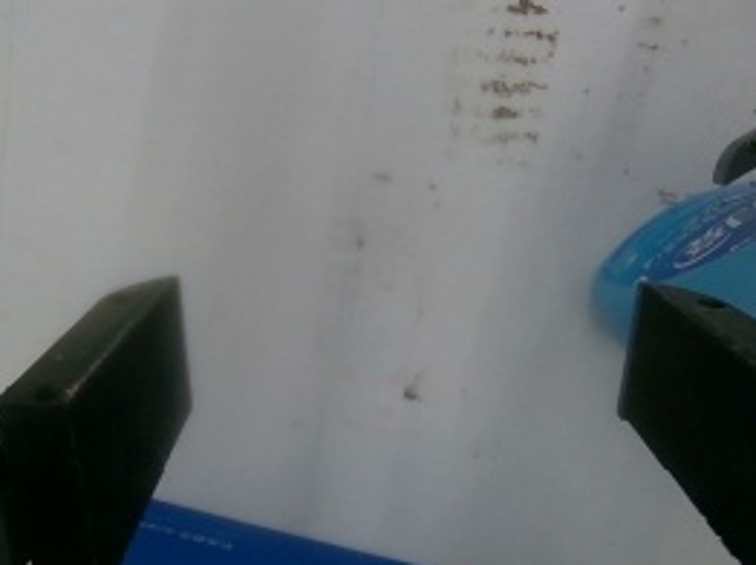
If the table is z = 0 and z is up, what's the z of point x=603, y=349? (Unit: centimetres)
0.0

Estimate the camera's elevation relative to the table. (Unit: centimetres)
29.1

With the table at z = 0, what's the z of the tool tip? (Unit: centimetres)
18.0

